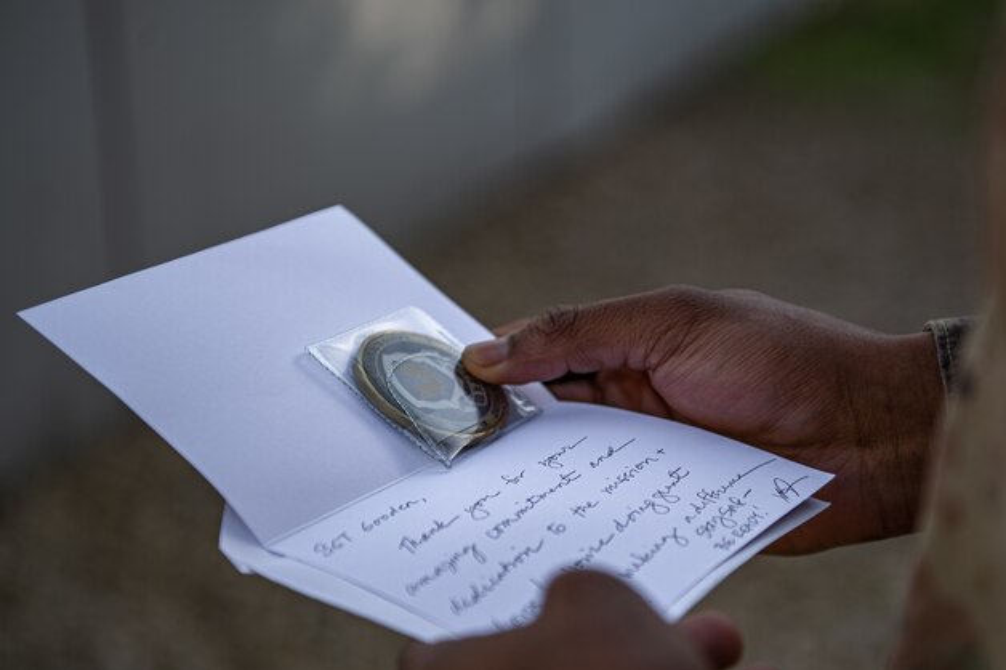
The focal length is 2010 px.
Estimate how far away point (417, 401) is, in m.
0.591
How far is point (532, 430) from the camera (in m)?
0.608
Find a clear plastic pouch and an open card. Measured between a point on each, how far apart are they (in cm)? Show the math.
Clear plastic pouch: pixel (422, 383), depth ≈ 59.6 cm
Open card: pixel (374, 472), depth ≈ 56.9 cm
Difference across the image ≈ 2.7 cm
Depth difference = 59.6 - 56.9 = 2.7 cm
Straight-line distance = sqrt(difference across the image^2 + depth difference^2) = sqrt(2.7^2 + 2.7^2) = 3.8 cm
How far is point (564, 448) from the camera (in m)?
0.594
